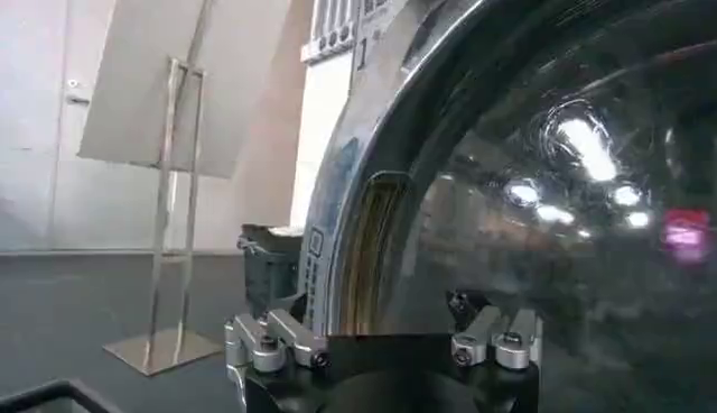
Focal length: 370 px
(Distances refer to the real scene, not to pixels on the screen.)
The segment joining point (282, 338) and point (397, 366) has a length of 1.8 in.
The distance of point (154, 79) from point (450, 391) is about 45.0 in.
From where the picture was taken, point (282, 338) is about 5.8 in away.
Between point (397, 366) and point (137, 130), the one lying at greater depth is point (137, 130).
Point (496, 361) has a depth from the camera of 5.5 in.
